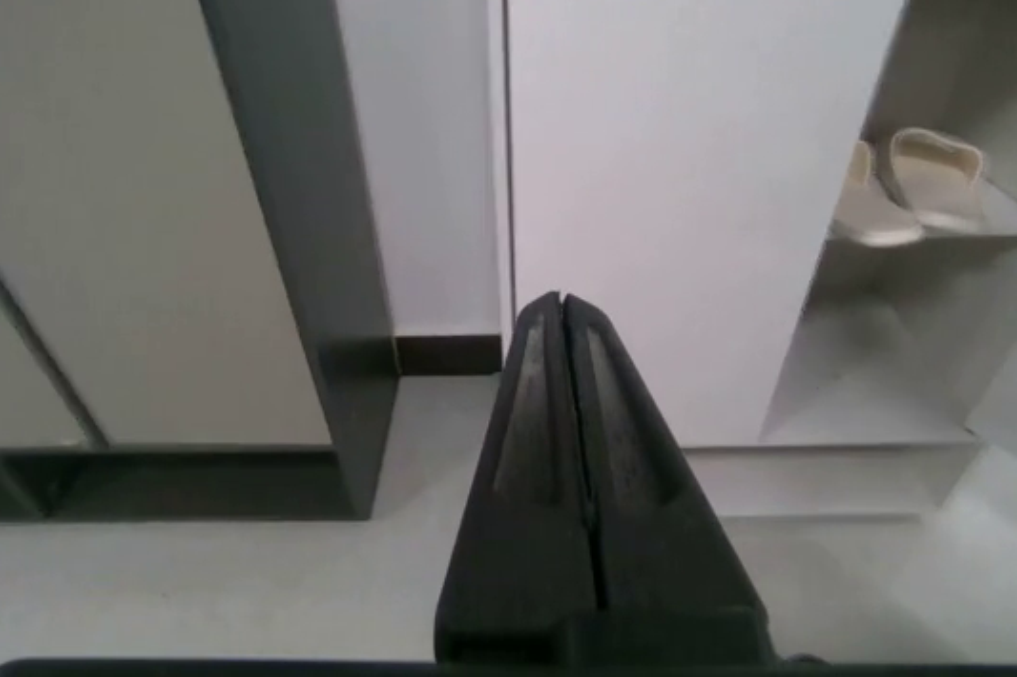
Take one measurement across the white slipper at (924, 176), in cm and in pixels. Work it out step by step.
Physical span ≈ 8.4 cm
Endpoints: (880, 167), (979, 189)
Span in pixels = √((979 − 880)² + (189 − 167)²) = 101 px
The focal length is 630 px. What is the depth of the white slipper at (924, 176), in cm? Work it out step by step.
Depth = focal length × physical span / span in pixels = 630 × 8.4 / 101 = 52.4 cm
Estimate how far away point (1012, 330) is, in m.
0.544
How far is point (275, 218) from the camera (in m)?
0.469
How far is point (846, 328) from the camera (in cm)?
71.0
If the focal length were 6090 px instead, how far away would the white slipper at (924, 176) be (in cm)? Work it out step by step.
Depth = focal length × physical span / span in pixels = 6090 × 8.4 / 101 = 506.5 cm
